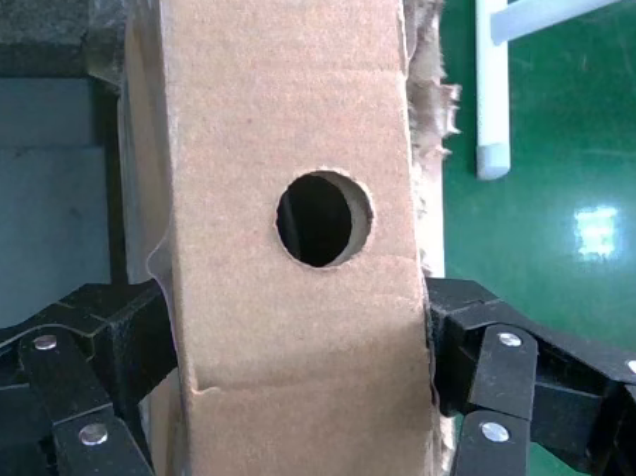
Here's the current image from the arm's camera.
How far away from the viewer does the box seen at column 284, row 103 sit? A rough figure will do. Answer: The box seen at column 284, row 103 sits about 12 centimeters away.
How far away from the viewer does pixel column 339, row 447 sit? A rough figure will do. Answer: Pixel column 339, row 447 sits about 13 centimeters away.
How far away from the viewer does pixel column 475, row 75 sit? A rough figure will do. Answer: Pixel column 475, row 75 sits about 118 centimeters away.
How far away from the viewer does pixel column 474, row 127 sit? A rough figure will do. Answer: Pixel column 474, row 127 sits about 120 centimeters away.
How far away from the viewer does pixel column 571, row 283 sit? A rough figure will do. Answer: Pixel column 571, row 283 sits about 133 centimeters away.
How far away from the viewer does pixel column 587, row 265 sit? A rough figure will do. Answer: Pixel column 587, row 265 sits about 134 centimeters away.
